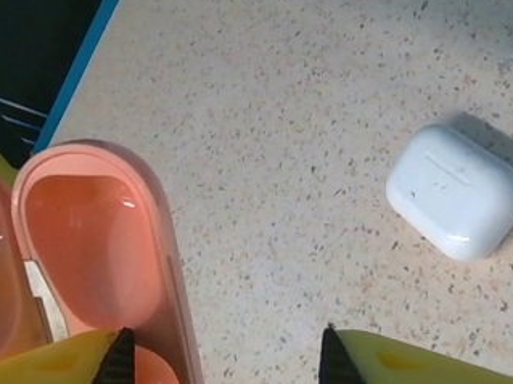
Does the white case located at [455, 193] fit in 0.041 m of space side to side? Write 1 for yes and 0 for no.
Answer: 0
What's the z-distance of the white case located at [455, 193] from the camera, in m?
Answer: 0.253 m
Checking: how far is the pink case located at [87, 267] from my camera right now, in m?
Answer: 0.093 m
